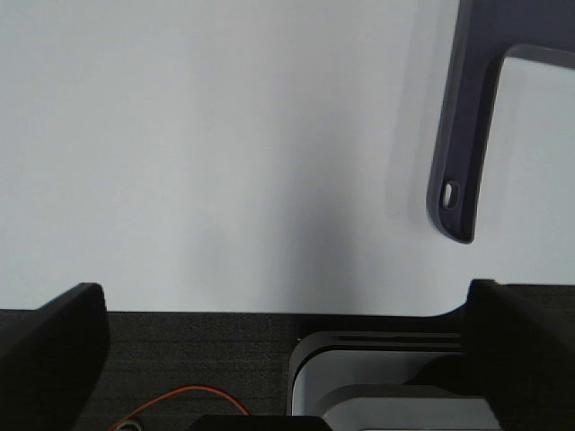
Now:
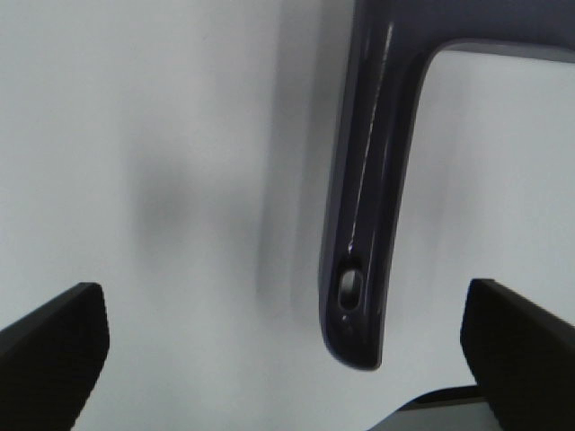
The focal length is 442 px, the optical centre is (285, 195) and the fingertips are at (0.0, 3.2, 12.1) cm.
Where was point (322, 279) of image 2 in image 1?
[433, 190]
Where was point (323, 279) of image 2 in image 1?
[435, 189]
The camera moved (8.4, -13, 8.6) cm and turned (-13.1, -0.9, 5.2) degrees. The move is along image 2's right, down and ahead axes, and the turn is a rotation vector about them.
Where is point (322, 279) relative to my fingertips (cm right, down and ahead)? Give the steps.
Match in image 1: (433, 190)
Lens distortion: small
Corrected for the turn = (433, 190) rotated by (13.1, 0.9, -5.2) degrees = (440, 72)
Parallax in y = 72 - 279 = -207 px
Pixels from centre = 72 - 195 = -123 px
Depth = (focal length * move down - pixels from centre * move ahead) / parallax = (442 * (-13) - (-123) * 8.6) / (-207) = (-5746 - (-1057.8)) / (-207) = -4688.2 / (-207) = 22.6 cm
Right of the camera = (x - centre x) * depth / focal length = (322 - 285) * 22.6 / 442 = 1.9 cm
Down from the camera = (y - centre y) * depth / focal length = (279 - 195) * 22.6 / 442 = 4.3 cm
From the fingertips = (right, down, depth) - fingertips = (1.9, 4.3, 22.6) - (0.0, 3.2, 12.1) = (1.9, 1.1, 10.5) cm
Is that point where the fingertips would close? no
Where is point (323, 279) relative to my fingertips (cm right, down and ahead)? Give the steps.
Match in image 1: (435, 189)
Lens distortion: small
Corrected for the turn = (435, 189) rotated by (13.1, 0.9, -5.2) degrees = (442, 71)
Parallax in y = 71 - 279 = -208 px
Pixels from centre = 71 - 195 = -124 px
Depth = (focal length * move down - pixels from centre * move ahead) / parallax = (442 * (-13) - (-124) * 8.6) / (-208) = (-5746 - (-1066.4)) / (-208) = -4679.6 / (-208) = 22.5 cm
Right of the camera = (x - centre x) * depth / focal length = (323 - 285) * 22.5 / 442 = 1.9 cm
Down from the camera = (y - centre y) * depth / focal length = (279 - 195) * 22.5 / 442 = 4.3 cm
From the fingertips = (right, down, depth) - fingertips = (1.9, 4.3, 22.5) - (0.0, 3.2, 12.1) = (1.9, 1.1, 10.4) cm
Is that point where the fingertips would close? no
